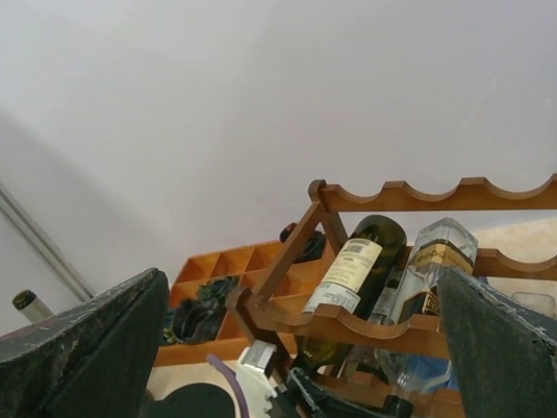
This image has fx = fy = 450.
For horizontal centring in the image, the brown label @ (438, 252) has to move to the left.
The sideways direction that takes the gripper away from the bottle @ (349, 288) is left.
